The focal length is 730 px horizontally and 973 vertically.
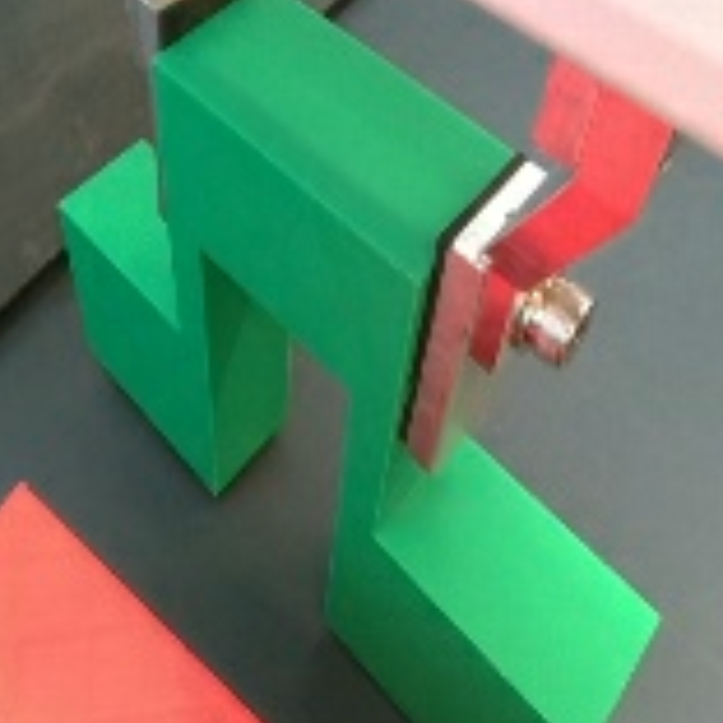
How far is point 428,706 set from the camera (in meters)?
0.183

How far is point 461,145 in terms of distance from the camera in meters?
0.144

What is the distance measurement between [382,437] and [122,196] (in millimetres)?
114

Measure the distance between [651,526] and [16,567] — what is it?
0.171m

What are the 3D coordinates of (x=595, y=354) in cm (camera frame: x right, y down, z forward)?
(7.5, -0.1, 24.9)

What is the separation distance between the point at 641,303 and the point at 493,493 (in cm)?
11.1

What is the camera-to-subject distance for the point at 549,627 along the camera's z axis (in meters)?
0.164

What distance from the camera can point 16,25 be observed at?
0.787 feet

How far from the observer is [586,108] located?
10.7 centimetres

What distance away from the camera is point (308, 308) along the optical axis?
5.85 inches

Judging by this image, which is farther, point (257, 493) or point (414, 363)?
point (257, 493)

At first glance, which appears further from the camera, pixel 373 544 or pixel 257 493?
pixel 257 493

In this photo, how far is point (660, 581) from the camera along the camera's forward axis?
0.207 meters

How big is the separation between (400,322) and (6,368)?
15.9 cm

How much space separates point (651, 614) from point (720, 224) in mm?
157

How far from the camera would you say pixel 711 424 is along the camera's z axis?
237mm

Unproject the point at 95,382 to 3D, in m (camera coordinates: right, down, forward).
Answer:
(-0.087, 0.005, 0.229)

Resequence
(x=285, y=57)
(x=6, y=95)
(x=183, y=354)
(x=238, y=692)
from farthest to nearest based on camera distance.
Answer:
(x=6, y=95) > (x=183, y=354) > (x=238, y=692) > (x=285, y=57)

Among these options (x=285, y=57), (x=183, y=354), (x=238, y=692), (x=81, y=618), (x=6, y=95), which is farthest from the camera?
(x=6, y=95)

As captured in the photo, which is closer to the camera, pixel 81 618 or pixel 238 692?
pixel 81 618

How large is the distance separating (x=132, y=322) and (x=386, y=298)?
114 millimetres

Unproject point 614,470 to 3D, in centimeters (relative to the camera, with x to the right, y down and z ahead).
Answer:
(7.4, 2.5, 22.5)

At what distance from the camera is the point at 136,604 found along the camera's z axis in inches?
5.15
